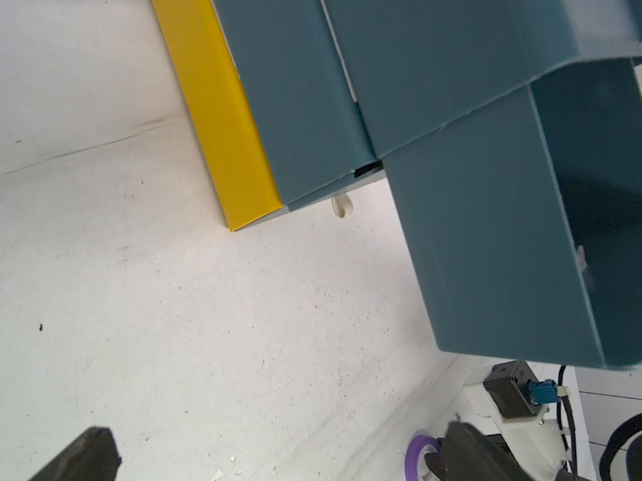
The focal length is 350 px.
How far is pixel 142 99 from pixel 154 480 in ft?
0.811

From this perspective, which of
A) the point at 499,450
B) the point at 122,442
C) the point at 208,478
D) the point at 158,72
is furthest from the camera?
the point at 158,72

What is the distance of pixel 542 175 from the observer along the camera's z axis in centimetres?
12.5

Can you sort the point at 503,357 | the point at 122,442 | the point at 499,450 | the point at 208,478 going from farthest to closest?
1. the point at 208,478
2. the point at 122,442
3. the point at 503,357
4. the point at 499,450

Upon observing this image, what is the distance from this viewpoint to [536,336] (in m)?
0.140

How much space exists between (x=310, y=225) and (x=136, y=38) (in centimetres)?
20.5

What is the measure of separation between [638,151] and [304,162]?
0.694 ft

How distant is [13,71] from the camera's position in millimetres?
190

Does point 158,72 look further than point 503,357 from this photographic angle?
Yes

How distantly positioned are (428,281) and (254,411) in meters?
0.176

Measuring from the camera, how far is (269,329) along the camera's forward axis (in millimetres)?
286

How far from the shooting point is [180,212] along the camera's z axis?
0.250 meters

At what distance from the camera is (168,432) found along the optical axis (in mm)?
219

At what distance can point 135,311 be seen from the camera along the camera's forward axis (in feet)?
0.712

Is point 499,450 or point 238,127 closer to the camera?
point 499,450

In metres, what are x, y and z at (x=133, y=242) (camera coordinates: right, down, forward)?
(-0.130, 0.001, 0.223)

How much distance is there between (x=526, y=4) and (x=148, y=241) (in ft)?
0.739

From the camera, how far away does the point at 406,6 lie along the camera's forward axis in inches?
5.38

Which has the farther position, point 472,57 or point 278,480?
point 278,480

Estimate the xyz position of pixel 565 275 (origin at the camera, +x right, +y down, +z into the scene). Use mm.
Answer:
(78, 11, 129)

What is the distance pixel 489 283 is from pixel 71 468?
145 mm

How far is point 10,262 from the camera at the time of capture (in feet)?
0.572

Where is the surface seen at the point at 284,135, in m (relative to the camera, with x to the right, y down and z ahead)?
(-0.022, -0.056, 0.197)
